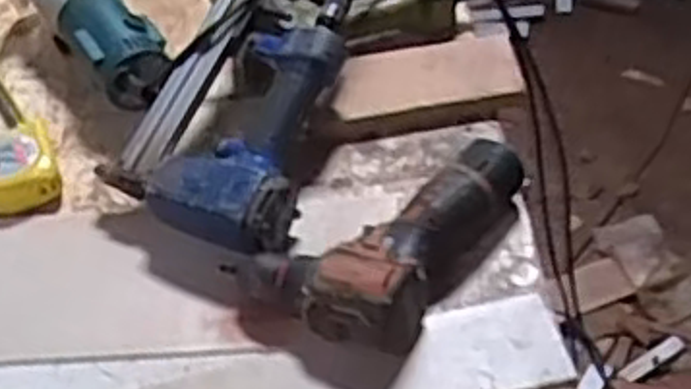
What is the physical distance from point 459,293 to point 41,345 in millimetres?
310

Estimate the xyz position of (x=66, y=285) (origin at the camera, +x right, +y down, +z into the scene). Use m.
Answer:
(-0.214, 0.070, 0.833)

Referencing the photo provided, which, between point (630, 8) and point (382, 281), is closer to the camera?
point (382, 281)

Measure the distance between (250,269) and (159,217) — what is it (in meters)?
0.108

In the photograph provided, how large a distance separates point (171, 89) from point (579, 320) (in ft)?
3.151

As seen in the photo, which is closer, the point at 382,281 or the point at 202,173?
the point at 382,281

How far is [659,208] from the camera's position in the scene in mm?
1838

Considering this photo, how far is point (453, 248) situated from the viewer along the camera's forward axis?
0.803 m

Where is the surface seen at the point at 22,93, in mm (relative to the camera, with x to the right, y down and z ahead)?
(-293, -91, 994)

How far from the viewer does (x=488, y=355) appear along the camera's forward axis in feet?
2.435

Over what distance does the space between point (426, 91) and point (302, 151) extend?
0.120m

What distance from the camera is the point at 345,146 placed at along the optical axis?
2.978 feet

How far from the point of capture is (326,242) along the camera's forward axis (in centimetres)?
83.1

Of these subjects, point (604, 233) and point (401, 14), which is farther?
point (604, 233)

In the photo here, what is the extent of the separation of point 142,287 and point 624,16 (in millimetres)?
1574

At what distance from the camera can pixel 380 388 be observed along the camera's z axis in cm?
72.8

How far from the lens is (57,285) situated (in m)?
0.832

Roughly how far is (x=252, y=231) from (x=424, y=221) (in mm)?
131

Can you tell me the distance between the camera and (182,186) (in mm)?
811

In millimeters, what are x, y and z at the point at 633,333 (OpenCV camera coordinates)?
(442, 213, 1644)

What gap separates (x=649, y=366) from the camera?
5.278 feet

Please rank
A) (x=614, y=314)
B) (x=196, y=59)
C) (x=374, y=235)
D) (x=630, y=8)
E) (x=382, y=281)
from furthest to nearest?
(x=630, y=8)
(x=614, y=314)
(x=196, y=59)
(x=374, y=235)
(x=382, y=281)

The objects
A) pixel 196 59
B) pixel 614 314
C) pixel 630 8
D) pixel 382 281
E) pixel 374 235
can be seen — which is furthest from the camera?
pixel 630 8
